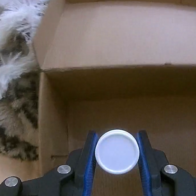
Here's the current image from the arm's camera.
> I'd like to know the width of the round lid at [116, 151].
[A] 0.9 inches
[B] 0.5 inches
A
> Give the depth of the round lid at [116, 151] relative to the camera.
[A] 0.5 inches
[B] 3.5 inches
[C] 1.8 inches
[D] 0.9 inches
B
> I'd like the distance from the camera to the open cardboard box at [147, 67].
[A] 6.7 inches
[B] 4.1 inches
A
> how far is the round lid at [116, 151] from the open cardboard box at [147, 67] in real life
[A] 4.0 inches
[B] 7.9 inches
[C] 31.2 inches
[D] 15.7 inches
A
